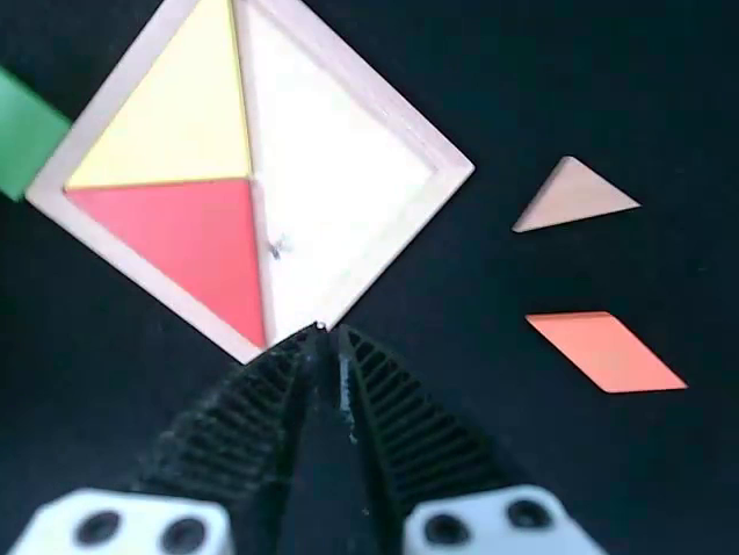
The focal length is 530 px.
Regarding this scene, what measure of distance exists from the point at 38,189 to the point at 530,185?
0.637ft

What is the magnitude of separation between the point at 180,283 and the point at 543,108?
6.41 inches

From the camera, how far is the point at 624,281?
0.750ft

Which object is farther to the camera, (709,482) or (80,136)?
(709,482)

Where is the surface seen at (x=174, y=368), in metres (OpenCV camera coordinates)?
(-0.084, 0.039, 0.227)

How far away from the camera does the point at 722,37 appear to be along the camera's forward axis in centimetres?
20.6

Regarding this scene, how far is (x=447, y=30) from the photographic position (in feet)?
0.655

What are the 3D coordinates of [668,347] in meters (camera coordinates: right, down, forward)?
(0.133, 0.031, 0.238)

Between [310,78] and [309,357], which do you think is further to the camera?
[310,78]

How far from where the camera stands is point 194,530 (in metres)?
0.075

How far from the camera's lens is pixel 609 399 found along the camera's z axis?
24.2cm

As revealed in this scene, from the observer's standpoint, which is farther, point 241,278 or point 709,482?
point 709,482

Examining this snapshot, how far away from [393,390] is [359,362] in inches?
0.48

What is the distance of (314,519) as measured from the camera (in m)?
0.249

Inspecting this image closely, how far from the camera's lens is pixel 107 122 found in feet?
0.661

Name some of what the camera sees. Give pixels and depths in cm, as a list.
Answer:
- red triangle [189,243]: 21.4 cm
- tan triangle [572,194]: 21.3 cm
- orange parallelogram [603,351]: 23.0 cm

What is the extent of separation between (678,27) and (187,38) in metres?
0.188

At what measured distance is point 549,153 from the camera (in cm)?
21.3
